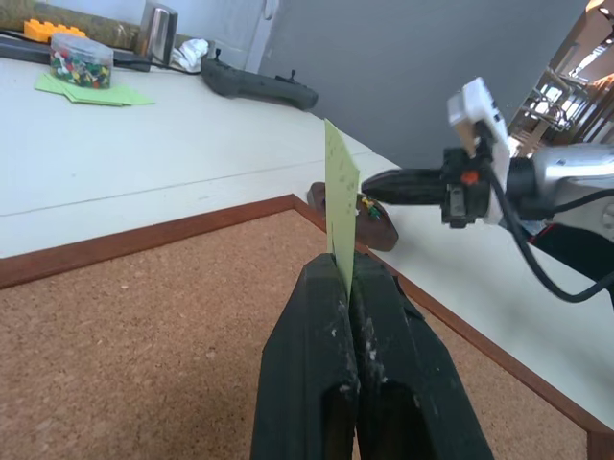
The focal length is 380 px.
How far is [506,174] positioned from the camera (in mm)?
283

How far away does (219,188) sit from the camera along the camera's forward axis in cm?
34.3

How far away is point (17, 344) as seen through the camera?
0.481 feet

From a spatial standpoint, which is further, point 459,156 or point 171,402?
point 459,156

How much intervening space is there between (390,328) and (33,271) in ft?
0.602

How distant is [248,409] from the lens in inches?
6.37

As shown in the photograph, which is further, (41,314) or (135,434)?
(41,314)

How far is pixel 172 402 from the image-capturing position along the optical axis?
0.497 feet

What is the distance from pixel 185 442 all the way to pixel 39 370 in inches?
2.45

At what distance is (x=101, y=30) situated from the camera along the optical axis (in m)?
0.573

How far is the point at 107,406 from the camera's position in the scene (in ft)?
0.461

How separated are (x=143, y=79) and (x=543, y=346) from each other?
573 mm

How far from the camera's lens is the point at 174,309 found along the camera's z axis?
0.628 feet

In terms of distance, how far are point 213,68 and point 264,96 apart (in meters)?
0.111

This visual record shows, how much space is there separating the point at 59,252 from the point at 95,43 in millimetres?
370

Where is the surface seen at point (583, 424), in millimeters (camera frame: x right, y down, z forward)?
(178, 125, 239)

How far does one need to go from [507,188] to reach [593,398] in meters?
0.171

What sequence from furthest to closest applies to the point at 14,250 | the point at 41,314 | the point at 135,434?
the point at 14,250 → the point at 41,314 → the point at 135,434

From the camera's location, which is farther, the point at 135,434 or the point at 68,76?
the point at 68,76

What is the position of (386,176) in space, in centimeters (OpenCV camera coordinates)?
(7.1, -5.0, 34.1)

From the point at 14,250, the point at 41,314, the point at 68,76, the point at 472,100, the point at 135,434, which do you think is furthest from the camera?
the point at 68,76

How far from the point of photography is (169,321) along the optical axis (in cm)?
18.3

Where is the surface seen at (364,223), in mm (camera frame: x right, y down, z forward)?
(54, -7, 358)
